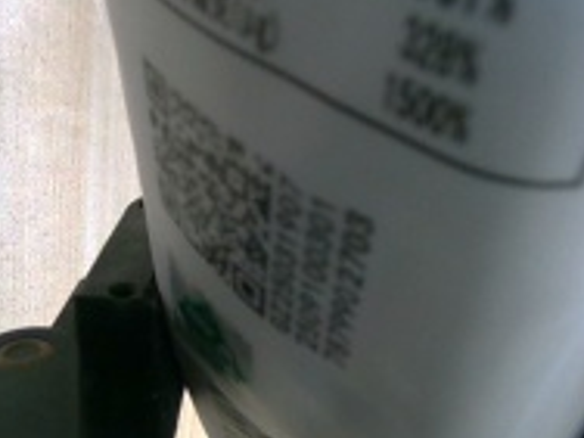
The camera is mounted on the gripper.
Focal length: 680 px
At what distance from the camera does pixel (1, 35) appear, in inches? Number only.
6.3

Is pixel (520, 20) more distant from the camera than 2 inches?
No.

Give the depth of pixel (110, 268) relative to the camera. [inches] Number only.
3.4

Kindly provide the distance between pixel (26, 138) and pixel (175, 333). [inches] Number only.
4.4

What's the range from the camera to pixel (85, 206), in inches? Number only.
7.5

